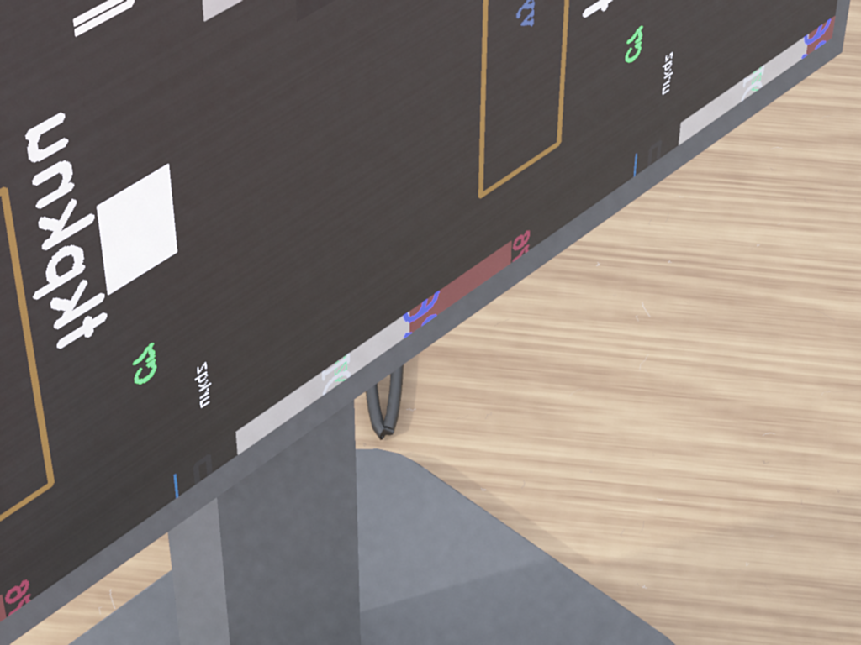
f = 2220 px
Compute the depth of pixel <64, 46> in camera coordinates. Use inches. Approx. 19.0 inches
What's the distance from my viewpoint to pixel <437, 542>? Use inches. Approx. 31.0 inches
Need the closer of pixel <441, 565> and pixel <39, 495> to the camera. Pixel <39, 495>
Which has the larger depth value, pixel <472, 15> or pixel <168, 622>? Pixel <168, 622>
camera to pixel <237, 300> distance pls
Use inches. Approx. 22.6 inches
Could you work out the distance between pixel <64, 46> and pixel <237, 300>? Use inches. Approx. 4.4 inches
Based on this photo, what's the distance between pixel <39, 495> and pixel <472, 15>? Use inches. Approx. 6.7 inches
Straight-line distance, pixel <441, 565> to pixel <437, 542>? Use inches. Approx. 0.4 inches
